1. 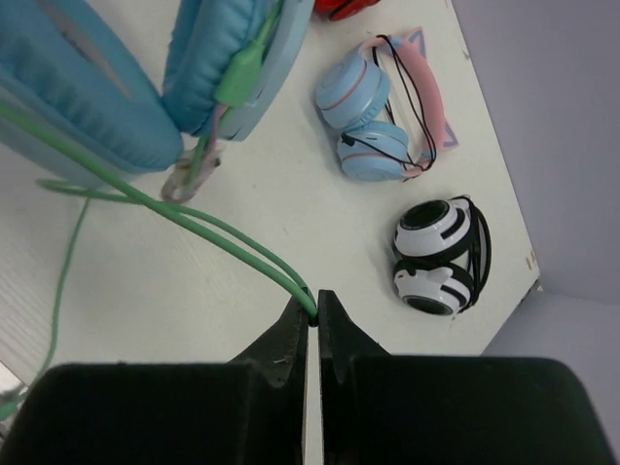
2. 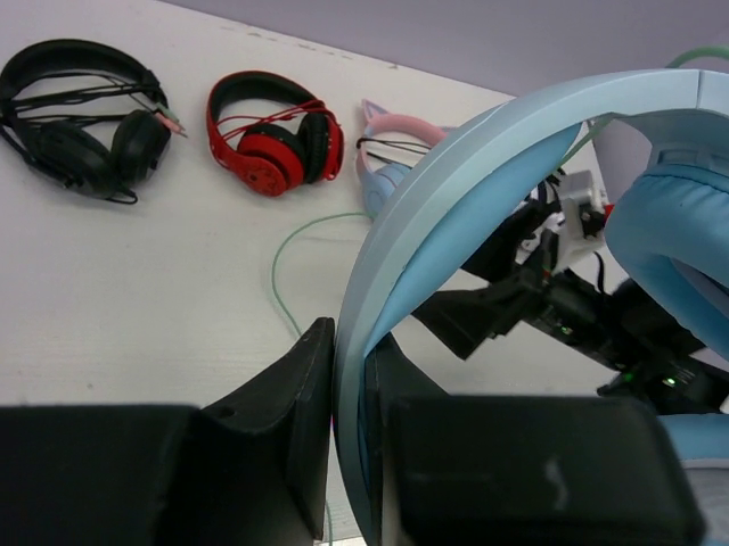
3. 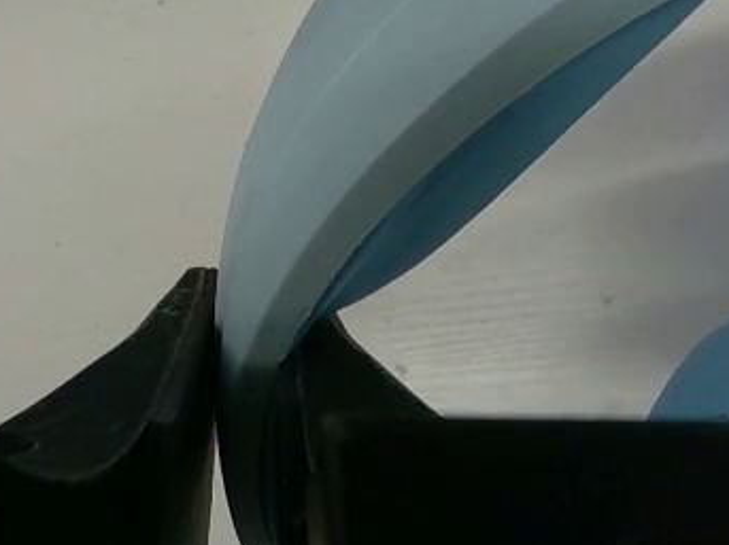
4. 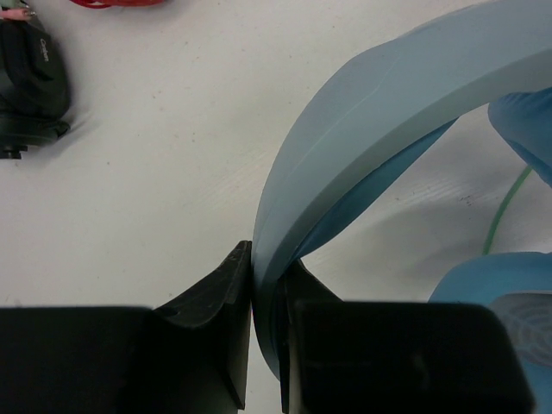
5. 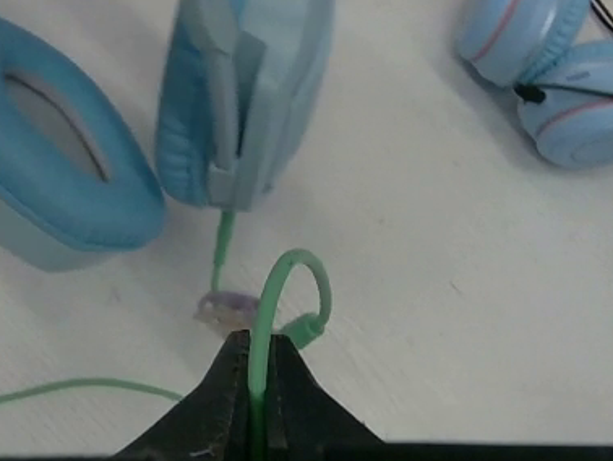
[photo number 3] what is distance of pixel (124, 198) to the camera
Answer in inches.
14.9 inches
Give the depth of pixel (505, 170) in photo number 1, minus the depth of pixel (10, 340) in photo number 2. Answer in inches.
9.4 inches
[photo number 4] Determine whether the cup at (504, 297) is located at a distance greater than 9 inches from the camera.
no
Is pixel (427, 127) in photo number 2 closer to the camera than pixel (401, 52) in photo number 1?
no
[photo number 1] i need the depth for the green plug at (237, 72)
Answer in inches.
6.8 inches
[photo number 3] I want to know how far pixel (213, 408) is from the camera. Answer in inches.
4.7 inches
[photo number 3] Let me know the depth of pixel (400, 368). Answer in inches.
13.7 inches
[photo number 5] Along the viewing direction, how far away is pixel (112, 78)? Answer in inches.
15.4 inches
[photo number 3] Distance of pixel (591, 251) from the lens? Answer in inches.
12.2 inches
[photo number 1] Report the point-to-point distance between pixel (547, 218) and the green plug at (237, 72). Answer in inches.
26.3 inches
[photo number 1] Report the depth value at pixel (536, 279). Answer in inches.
29.5 inches
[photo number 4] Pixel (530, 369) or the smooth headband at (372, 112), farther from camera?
pixel (530, 369)
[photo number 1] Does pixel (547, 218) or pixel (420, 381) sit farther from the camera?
pixel (547, 218)
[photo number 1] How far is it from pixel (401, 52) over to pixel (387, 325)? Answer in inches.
14.3 inches
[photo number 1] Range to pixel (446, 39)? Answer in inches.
22.3 inches
